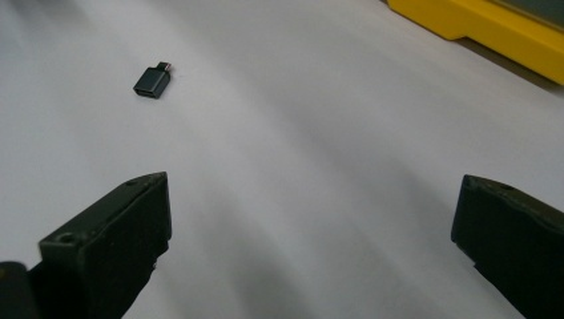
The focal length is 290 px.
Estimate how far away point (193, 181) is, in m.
0.144
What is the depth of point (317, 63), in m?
0.186
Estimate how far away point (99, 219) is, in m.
0.059
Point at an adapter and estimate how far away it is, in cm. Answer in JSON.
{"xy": [153, 83], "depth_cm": 17.1}
